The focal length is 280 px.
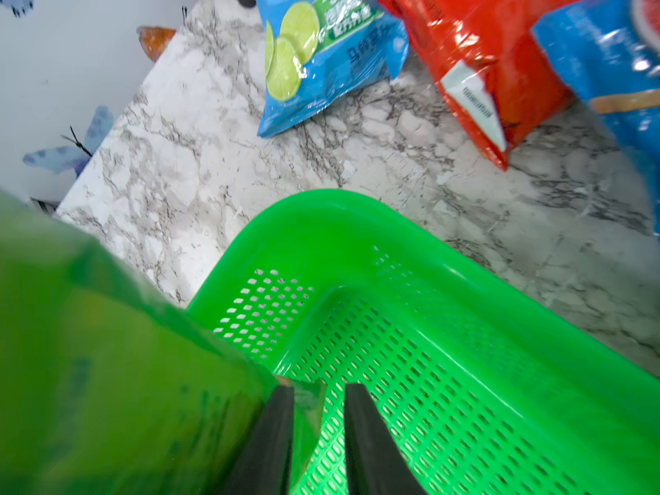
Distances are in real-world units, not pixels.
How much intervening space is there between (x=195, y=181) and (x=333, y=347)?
0.765 ft

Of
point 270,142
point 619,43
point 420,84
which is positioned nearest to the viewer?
point 619,43

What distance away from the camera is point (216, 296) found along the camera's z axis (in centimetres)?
15.5

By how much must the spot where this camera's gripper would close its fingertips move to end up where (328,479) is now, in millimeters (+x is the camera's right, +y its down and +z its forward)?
(4, 110, 111)

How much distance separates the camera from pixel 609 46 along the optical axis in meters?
0.15

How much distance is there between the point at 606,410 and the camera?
4.46 inches

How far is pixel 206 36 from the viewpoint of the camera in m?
0.36

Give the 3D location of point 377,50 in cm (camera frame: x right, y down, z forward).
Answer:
(3.8, -15.0, 22.8)

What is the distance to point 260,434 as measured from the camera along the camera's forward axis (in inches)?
2.69

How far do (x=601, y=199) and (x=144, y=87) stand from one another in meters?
0.52

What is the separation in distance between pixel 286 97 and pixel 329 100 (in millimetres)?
40

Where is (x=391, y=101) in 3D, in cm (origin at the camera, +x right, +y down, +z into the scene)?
(5.6, -12.6, 25.9)

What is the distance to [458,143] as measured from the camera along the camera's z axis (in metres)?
0.23

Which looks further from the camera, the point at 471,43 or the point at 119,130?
the point at 119,130

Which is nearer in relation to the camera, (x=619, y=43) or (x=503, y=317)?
(x=503, y=317)

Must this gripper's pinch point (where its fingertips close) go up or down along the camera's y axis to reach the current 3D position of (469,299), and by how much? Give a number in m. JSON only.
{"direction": "up", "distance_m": 0.028}

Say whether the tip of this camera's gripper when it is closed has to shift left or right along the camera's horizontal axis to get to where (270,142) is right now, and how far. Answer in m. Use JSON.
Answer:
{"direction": "left", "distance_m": 0.058}

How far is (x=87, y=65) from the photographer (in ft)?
1.23

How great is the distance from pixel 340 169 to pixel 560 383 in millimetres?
203

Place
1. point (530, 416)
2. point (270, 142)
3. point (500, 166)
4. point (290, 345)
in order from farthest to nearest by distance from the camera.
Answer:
1. point (270, 142)
2. point (290, 345)
3. point (500, 166)
4. point (530, 416)

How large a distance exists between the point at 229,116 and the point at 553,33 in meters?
0.29

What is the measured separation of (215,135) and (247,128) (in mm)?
44

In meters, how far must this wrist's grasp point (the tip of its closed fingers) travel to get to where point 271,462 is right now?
0.04

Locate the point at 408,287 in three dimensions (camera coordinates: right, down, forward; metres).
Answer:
(0.047, 0.022, 0.169)

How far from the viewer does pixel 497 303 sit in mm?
117

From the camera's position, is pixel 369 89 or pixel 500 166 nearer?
pixel 500 166

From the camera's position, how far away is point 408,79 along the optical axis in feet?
0.85
